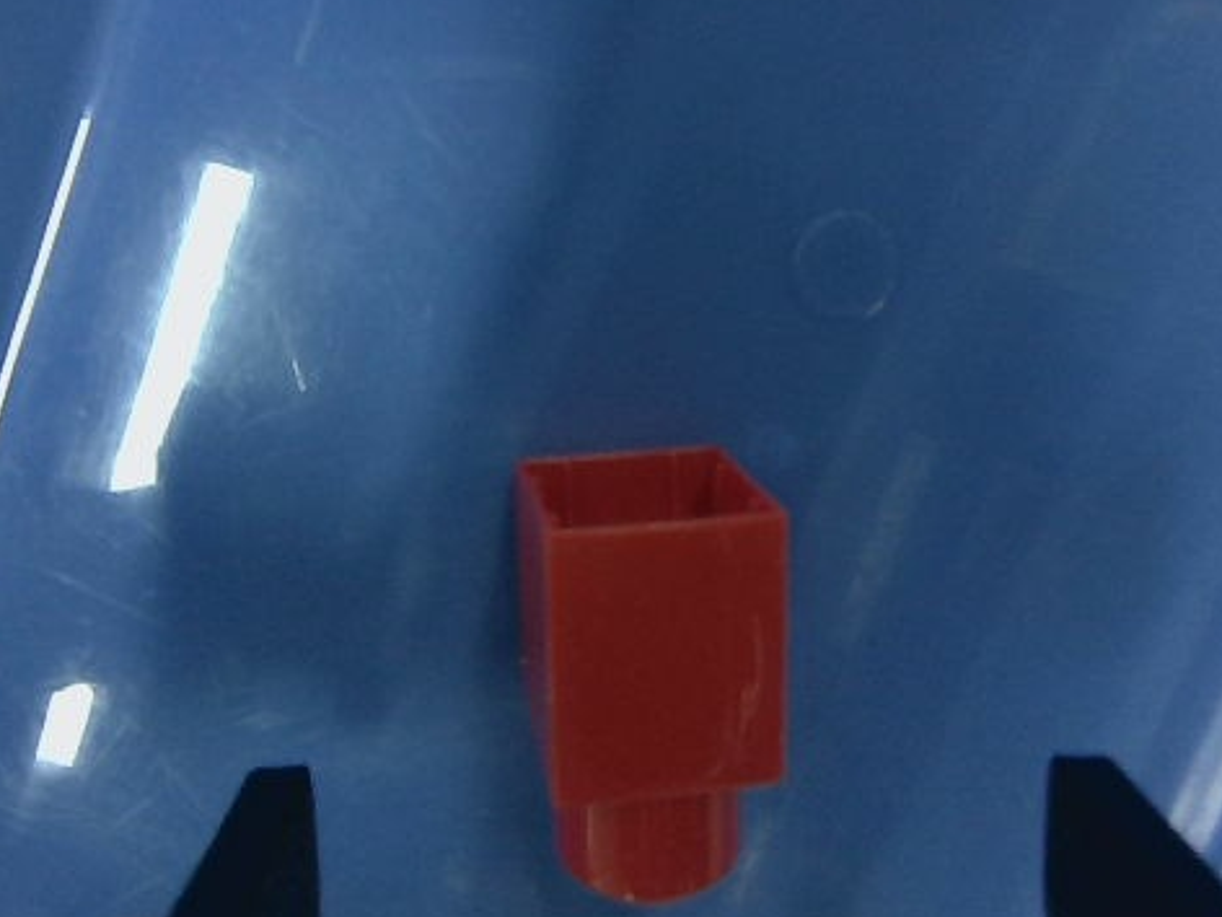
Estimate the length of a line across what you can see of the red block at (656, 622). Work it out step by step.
Real span ≈ 6.2 cm
Edge pixels: (649, 451), (669, 899)
Span in pixels = sqrt((669 - 649)^2 + (899 - 451)^2) = 448 px
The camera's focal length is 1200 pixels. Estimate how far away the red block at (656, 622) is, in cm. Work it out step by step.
Depth = focal length * real span / span in pixels = 1200 * 6.2 / 448 = 16.6 cm
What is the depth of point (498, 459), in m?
0.174
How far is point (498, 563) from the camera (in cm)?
17.7
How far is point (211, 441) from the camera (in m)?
0.166
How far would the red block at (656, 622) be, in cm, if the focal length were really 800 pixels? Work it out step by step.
Depth = focal length * real span / span in pixels = 800 * 6.2 / 448 = 11.1 cm
